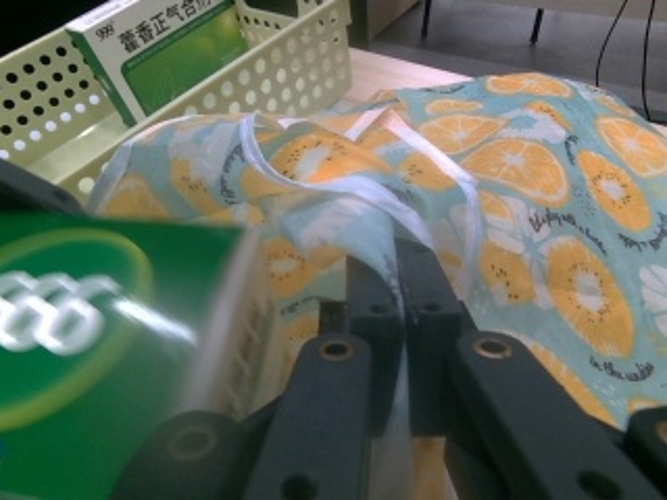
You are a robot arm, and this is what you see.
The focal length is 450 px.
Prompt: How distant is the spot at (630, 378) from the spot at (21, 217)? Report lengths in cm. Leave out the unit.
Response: 22.2

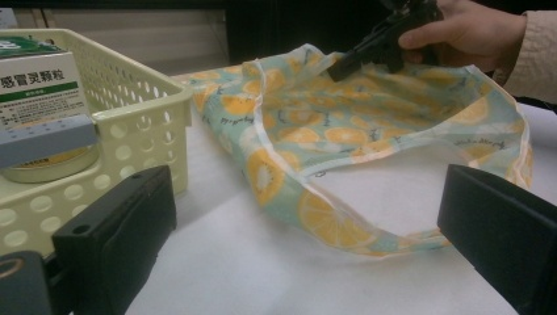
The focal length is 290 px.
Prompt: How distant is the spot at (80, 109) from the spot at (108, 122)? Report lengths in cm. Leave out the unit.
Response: 19.5

